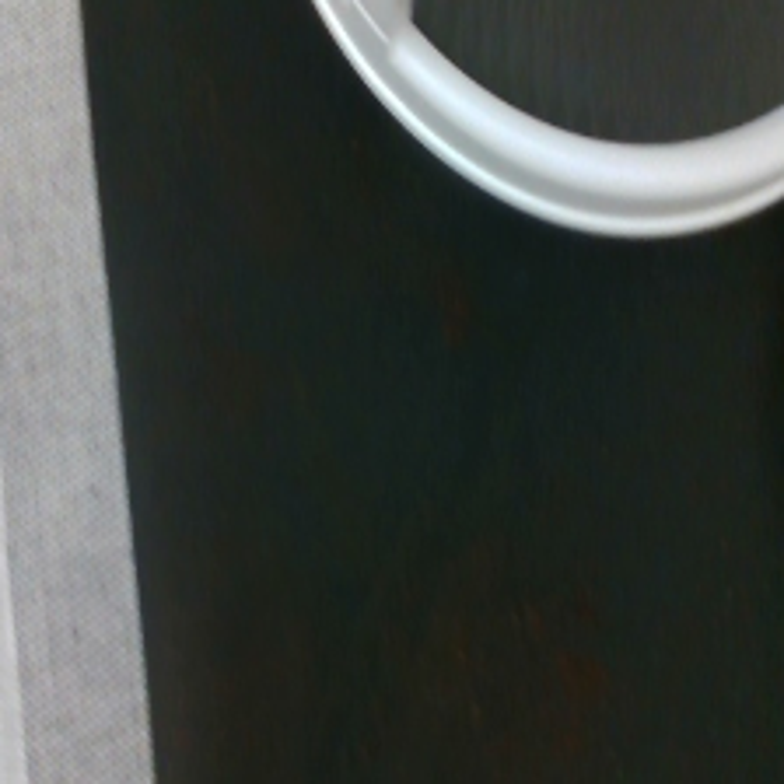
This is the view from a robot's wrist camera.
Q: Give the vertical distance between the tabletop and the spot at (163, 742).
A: ~0.0 cm
